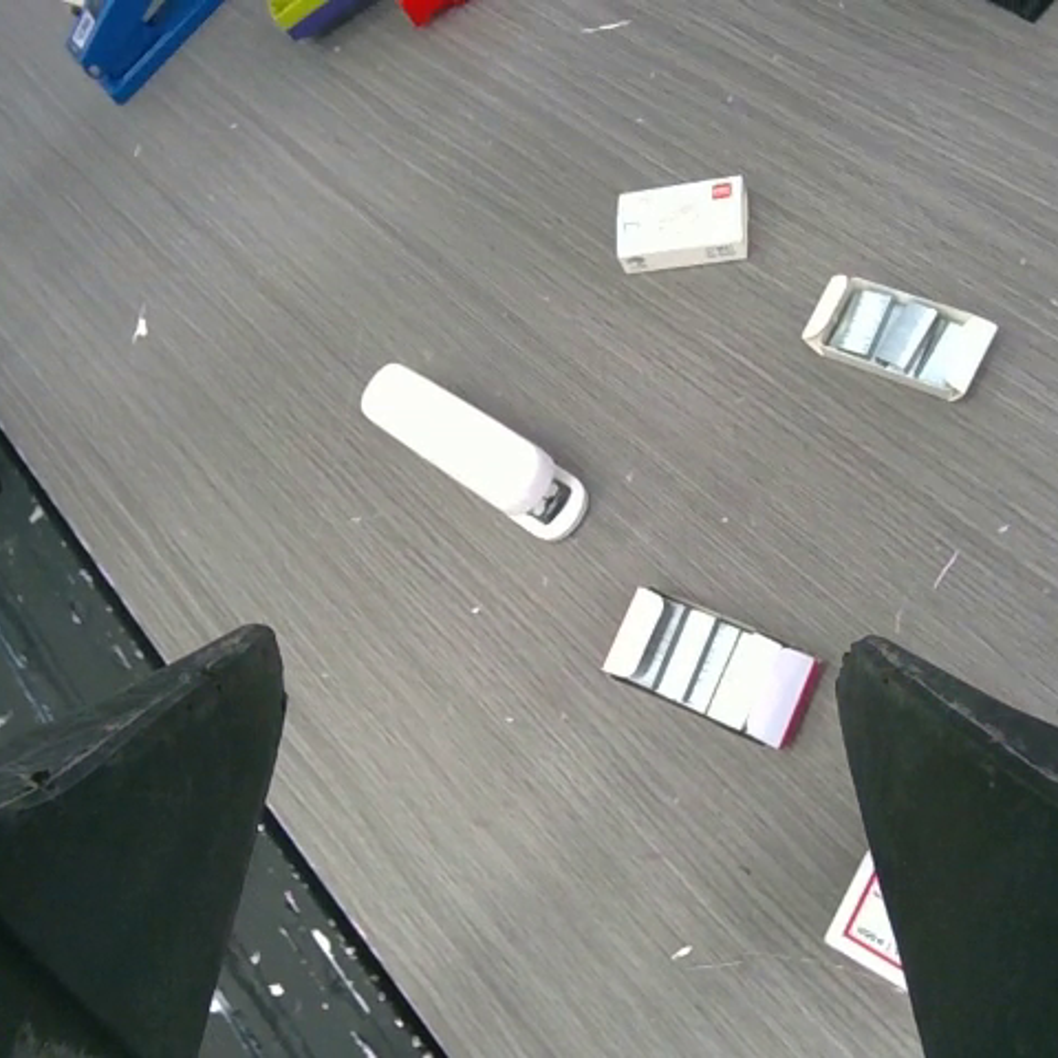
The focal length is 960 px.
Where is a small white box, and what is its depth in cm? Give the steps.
Position in the image: (682, 225)
Endpoints: (617, 235), (746, 216)
Span in the image = √((746 − 617)² + (235 − 216)²) = 130 px
Real span ≈ 5.5 cm
Depth = focal length × real span ÷ span in the image = 960 × 5.5 ÷ 130 = 40.6 cm
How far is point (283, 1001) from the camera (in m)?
0.392
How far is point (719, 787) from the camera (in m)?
0.357
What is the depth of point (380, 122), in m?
0.499
